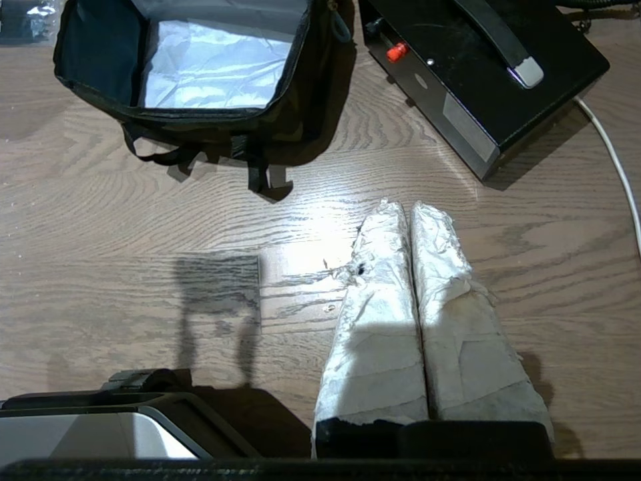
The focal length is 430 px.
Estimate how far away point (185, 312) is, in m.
0.633
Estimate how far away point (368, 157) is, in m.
0.645
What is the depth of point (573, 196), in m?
0.614
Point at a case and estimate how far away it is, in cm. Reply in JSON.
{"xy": [455, 73], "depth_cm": 50.1}
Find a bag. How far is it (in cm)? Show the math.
Location: (287, 127)
Opposite edges: (77, 96), (346, 96)
Apparent size = 346 - 77 = 269 px
Actual size ≈ 35.2 cm
Depth = focal length · actual size / apparent size = 430 · 35.2 / 269 = 56.3 cm
